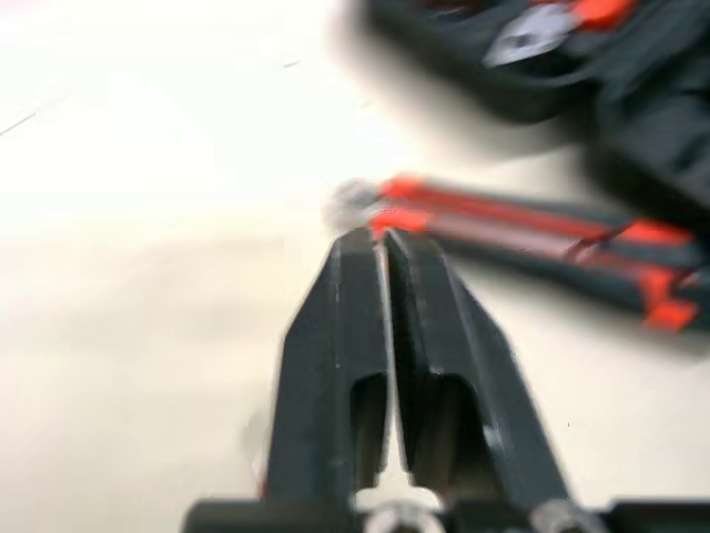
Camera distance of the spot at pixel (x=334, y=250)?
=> 7.9 centimeters
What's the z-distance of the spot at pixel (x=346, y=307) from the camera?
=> 6.5 centimeters
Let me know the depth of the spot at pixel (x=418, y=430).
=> 6.4 centimeters
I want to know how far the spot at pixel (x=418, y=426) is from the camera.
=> 6.4 centimeters
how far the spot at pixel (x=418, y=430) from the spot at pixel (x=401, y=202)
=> 12.5 centimeters
